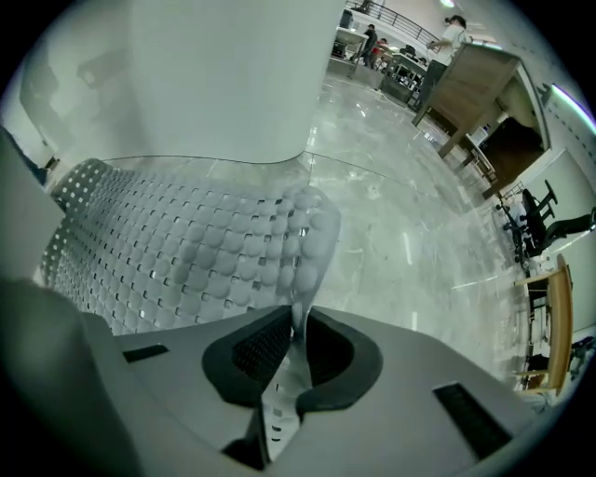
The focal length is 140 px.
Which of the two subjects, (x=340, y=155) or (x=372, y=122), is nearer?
(x=340, y=155)

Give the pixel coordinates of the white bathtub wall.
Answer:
(215, 74)

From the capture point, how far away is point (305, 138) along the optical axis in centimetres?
24.6

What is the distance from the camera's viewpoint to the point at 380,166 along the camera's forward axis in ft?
0.959

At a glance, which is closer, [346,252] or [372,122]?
[346,252]

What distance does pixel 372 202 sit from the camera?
0.231m

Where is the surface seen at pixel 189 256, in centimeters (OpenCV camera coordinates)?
(-13.0, 2.7, 14.7)

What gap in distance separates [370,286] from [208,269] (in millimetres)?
203

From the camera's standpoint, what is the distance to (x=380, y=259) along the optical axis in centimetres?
18.6

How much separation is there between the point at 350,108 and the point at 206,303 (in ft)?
2.625

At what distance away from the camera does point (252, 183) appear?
209mm

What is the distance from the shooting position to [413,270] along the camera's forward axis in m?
0.186

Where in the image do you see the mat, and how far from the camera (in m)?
(185,251), 0.149 m

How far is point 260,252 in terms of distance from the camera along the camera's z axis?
16.2 cm

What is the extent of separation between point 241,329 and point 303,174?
0.233 m

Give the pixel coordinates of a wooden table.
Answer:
(475, 84)

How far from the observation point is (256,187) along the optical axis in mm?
205

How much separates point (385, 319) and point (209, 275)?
0.227 meters

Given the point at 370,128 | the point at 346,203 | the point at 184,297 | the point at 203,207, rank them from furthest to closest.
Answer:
1. the point at 370,128
2. the point at 346,203
3. the point at 203,207
4. the point at 184,297

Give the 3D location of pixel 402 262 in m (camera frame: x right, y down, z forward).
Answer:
(0.170, 0.044, 0.190)
